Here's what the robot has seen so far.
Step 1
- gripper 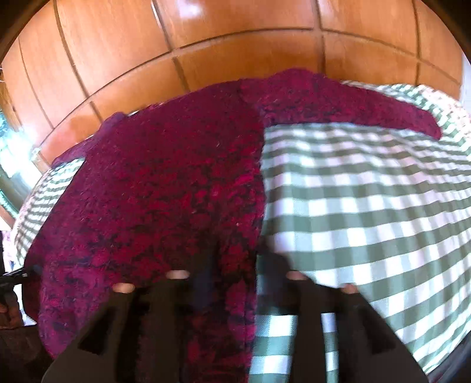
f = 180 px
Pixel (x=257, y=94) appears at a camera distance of 25 centimeters.
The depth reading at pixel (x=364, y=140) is 18 centimeters.
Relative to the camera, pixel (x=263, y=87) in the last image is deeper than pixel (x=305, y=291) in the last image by 19 centimeters.
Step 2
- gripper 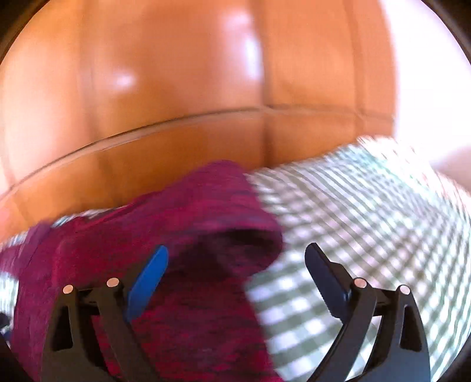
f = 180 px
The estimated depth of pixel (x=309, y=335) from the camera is 12 centimeters.
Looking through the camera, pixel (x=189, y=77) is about 31 centimeters away.
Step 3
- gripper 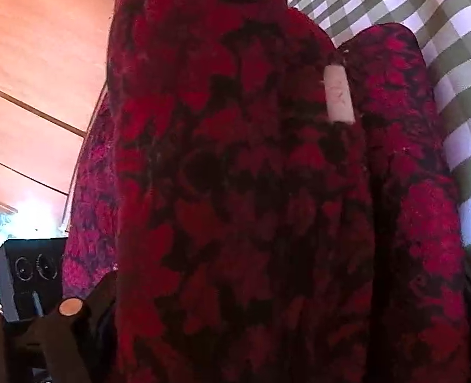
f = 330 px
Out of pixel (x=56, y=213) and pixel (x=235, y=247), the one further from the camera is pixel (x=56, y=213).
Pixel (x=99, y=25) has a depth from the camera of 53 centimeters.
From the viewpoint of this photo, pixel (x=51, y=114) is 72 centimeters away.
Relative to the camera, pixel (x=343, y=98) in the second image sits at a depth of 44 centimeters.
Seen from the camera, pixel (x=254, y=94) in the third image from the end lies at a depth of 26 centimeters.
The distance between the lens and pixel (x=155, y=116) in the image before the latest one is 33 centimeters.
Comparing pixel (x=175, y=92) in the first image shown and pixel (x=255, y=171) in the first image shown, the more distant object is pixel (x=175, y=92) in the first image shown.
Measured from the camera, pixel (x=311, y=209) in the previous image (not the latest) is 28 centimeters away.
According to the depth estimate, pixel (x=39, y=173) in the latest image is 94 centimeters from the camera.
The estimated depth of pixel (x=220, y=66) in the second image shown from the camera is 32 centimeters.
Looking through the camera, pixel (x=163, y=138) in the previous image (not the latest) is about 36 centimeters away.
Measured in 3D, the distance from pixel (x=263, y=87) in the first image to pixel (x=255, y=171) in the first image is 19 centimeters.
